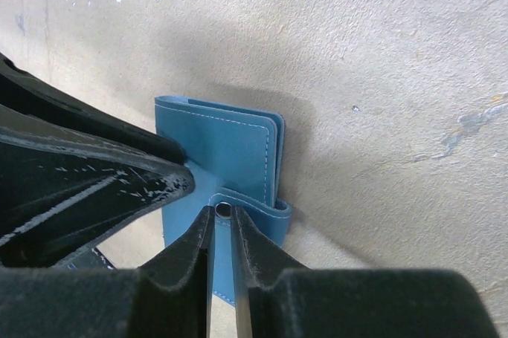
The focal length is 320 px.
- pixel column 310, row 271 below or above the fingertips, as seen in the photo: below
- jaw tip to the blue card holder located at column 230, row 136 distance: 3 cm
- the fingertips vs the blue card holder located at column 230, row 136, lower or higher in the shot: lower
